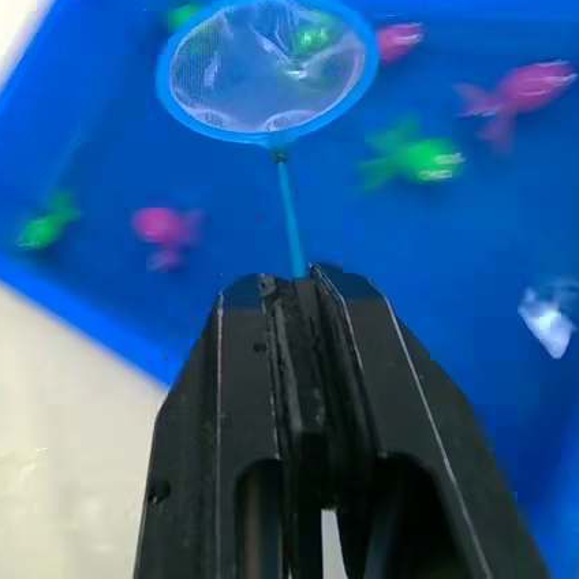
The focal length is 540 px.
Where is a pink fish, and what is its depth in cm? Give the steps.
Position in the image: (163, 227)
Endpoints: (167, 208), (167, 271)
Apparent span = 271 - 208 = 63 px
Physical span ~ 3.0 cm
Depth = focal length * physical span / apparent span = 540 * 3.0 / 63 = 25.7 cm
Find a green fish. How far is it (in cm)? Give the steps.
Position in the image: (44, 230)
Endpoints: (25, 249), (72, 200)
Apparent span = sqrt((72 - 25)**2 + (249 - 200)**2) = 68 px
Physical span ~ 3.8 cm
Depth = focal length * physical span / apparent span = 540 * 3.8 / 68 = 30.2 cm
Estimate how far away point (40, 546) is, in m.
0.24
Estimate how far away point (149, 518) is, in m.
0.06
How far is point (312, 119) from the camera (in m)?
0.18
